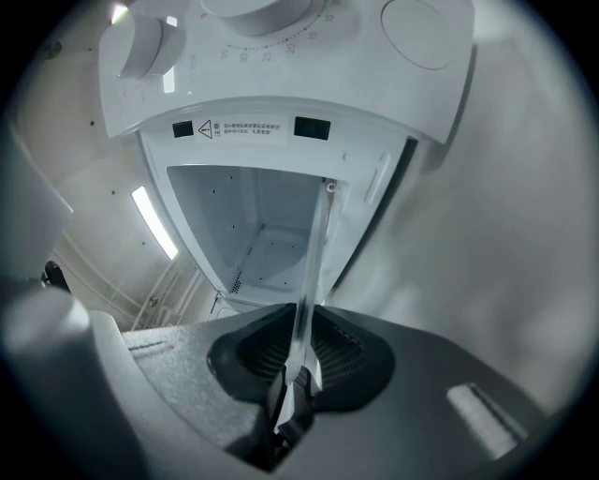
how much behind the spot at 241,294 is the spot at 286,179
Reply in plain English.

Estimated 6.7cm.

